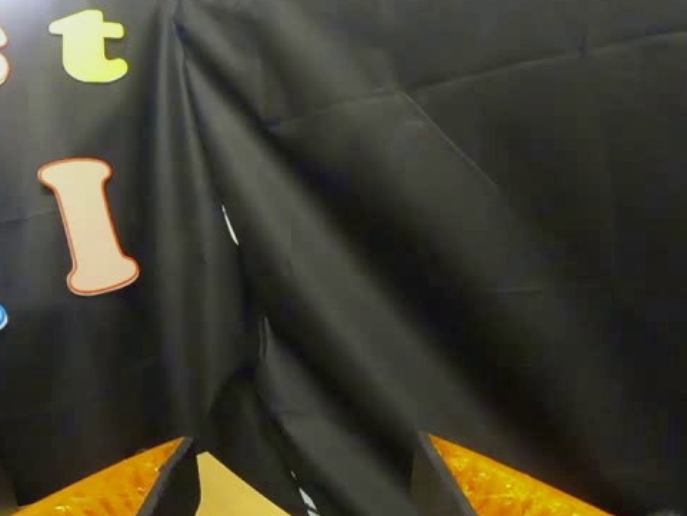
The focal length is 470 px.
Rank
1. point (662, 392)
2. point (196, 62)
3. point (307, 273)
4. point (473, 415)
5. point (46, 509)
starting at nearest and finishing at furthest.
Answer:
point (46, 509) < point (662, 392) < point (473, 415) < point (307, 273) < point (196, 62)

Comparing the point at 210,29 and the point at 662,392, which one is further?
the point at 210,29

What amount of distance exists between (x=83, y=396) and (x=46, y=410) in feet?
0.273

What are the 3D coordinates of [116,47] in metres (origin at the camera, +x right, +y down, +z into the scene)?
(-0.552, -0.595, 0.910)

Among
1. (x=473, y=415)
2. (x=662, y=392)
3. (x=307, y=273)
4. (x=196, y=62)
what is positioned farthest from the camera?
(x=196, y=62)

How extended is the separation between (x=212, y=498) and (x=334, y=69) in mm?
872

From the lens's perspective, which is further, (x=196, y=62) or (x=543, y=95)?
(x=196, y=62)

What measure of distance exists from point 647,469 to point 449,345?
1.308 ft

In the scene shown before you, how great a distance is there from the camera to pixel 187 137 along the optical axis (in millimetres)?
988

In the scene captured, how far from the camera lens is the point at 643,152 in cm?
45.6

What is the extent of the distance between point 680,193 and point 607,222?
10.9 centimetres

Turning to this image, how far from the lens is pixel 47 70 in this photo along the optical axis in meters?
0.756

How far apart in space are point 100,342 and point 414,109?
72.6 cm

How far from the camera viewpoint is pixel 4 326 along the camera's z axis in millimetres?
601

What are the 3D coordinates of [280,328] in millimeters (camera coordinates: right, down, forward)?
(-133, 171, 952)

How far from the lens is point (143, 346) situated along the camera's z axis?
32.93 inches

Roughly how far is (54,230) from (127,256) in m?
0.165

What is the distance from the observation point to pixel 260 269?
941 millimetres

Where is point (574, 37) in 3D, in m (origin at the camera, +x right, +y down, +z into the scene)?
(0.314, -0.325, 0.477)

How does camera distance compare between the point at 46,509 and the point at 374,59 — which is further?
the point at 374,59

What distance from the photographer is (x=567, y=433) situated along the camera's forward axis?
561 millimetres

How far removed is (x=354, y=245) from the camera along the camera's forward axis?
0.799 metres

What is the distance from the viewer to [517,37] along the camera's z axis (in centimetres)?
52.9
